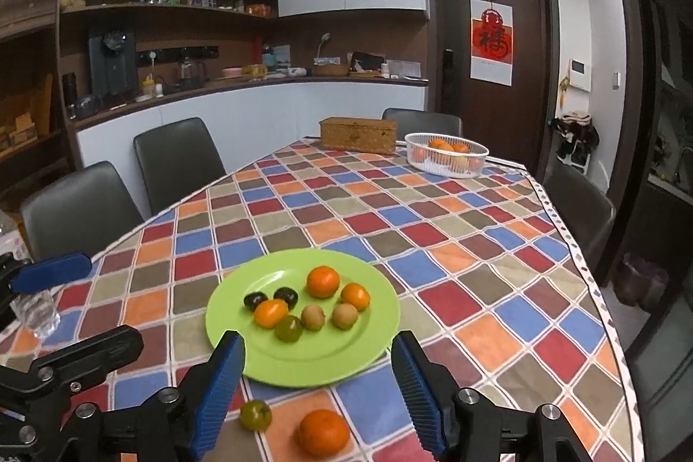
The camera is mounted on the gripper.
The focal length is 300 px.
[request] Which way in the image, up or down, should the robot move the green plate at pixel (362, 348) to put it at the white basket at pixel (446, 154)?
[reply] up
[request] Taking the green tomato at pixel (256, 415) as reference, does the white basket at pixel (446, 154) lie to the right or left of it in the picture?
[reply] right
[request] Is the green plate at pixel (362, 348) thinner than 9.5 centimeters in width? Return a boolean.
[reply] False
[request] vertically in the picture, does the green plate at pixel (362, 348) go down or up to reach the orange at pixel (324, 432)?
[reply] down
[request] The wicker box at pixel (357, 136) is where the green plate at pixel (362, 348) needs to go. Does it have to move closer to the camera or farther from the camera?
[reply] farther
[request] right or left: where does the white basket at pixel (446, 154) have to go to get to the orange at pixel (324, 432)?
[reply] left
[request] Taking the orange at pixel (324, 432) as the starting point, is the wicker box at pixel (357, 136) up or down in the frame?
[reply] up
